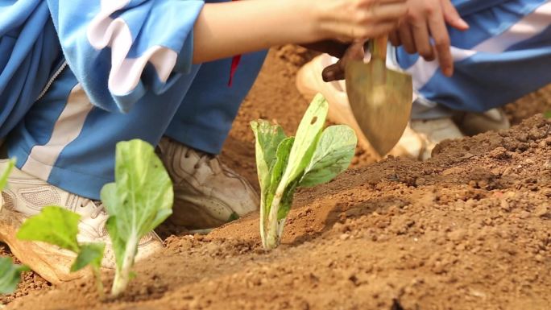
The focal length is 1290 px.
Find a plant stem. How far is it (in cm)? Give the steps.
Pixel: (274, 221)
Opposite edges: (269, 249), (279, 183)
Size in the image = √((279 − 269)² + (249 − 183)²) = 67 px
Real size ≈ 7.5 cm
Distance from the camera = focal length × real size / size in the image = 1290 × 7.5 / 67 = 144.4 cm
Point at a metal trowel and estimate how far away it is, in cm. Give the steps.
Pixel: (379, 98)
Opposite edges: (370, 40), (387, 151)
Size in the image = √((387 − 370)² + (151 − 40)²) = 112 px
Real size ≈ 13.9 cm
Distance from the camera = focal length × real size / size in the image = 1290 × 13.9 / 112 = 160.1 cm
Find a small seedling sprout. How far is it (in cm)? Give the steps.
Pixel: (134, 204)
Opposite edges: (117, 295), (144, 142)
Size in the image = √((144 − 117)² + (295 − 142)²) = 155 px
Real size ≈ 16.1 cm
Distance from the camera = focal length × real size / size in the image = 1290 × 16.1 / 155 = 134.0 cm
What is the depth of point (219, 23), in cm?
150.1
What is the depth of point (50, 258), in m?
1.673
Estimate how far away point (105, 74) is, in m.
1.523
